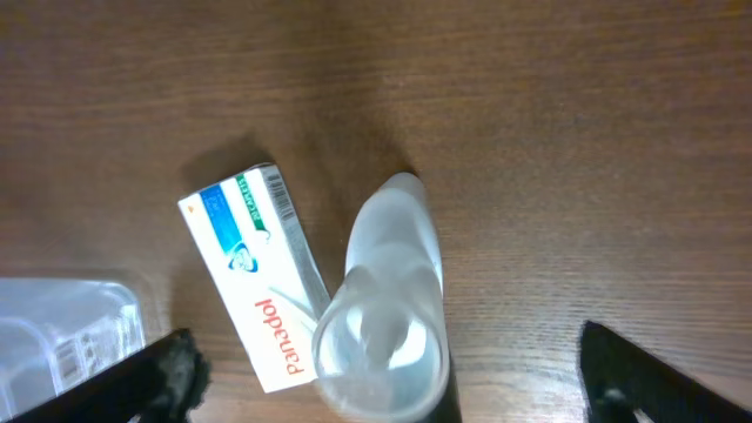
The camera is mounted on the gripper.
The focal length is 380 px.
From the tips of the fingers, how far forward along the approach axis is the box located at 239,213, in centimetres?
I'd say 11.0 centimetres.
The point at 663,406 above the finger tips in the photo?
No.
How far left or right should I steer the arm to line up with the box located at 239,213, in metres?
Estimate: 0.071 metres to the left.
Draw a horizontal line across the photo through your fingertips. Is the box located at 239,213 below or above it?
The box located at 239,213 appears above the fingertips in the photo.
